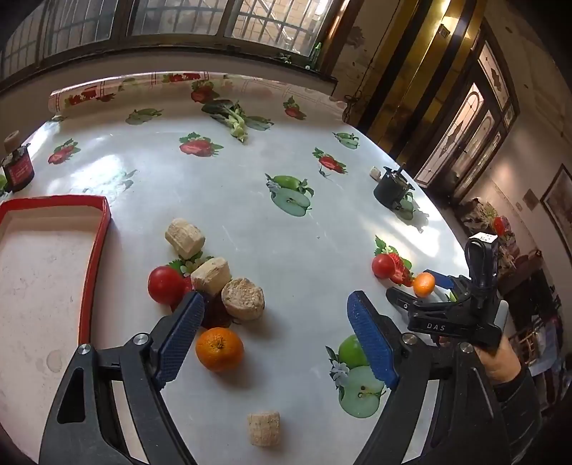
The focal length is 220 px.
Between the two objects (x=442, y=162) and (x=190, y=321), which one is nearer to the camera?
(x=190, y=321)

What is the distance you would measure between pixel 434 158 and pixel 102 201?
9.909 feet

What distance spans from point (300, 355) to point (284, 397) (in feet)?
0.147

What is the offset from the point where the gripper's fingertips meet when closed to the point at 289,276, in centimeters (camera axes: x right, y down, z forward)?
(1.7, 1.3, 12.1)

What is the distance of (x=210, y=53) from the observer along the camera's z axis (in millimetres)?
918

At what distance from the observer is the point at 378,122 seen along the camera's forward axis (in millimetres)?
1270

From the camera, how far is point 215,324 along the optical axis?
7.27 inches

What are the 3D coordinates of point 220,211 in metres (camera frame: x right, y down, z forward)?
(-0.076, -0.032, 0.305)

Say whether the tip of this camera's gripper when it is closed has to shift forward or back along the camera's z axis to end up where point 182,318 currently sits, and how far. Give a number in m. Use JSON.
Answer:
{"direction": "back", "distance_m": 0.042}

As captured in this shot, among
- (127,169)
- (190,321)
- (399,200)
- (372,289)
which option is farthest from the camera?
(399,200)

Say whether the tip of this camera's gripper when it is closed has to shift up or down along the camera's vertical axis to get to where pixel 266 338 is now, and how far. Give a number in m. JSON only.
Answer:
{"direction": "down", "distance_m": 0.060}

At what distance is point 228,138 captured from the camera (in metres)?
0.464

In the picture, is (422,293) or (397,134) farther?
(397,134)

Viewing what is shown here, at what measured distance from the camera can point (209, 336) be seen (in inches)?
5.89

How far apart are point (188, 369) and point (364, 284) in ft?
0.757

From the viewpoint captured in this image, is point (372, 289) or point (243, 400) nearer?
point (243, 400)

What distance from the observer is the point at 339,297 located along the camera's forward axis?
0.245m

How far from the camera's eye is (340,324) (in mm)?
216

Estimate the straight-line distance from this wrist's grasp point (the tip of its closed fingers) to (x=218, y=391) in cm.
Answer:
10.0

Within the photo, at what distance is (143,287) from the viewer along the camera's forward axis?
18.7 centimetres

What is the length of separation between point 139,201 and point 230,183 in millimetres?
157

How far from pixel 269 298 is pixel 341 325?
0.275ft

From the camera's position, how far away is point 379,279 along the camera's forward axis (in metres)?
0.285

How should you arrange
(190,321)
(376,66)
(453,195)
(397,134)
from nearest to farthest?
(190,321) < (376,66) < (397,134) < (453,195)

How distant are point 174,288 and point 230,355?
7.7 centimetres

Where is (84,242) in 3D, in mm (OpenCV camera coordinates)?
(-227, 10, 191)

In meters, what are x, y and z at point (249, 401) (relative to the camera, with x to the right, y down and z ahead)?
(-0.020, 0.133, 0.138)
